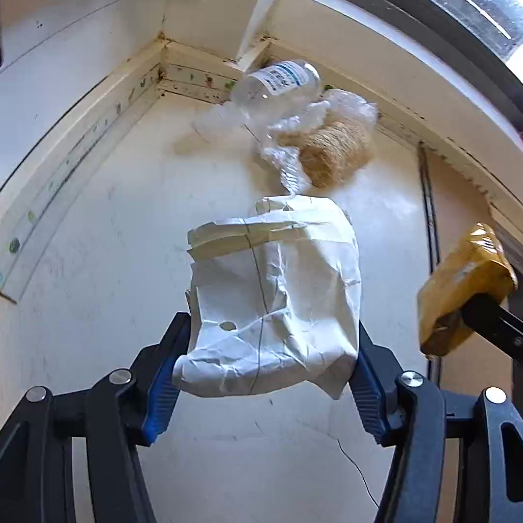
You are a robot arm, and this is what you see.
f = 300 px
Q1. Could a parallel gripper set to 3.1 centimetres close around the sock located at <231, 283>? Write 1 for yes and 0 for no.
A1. I'd need a view that shows the sock, and this one doesn't.

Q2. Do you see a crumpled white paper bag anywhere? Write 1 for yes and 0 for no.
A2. 1

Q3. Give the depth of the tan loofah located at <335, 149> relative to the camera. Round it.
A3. Approx. 23 centimetres

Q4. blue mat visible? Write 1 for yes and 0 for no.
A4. 0

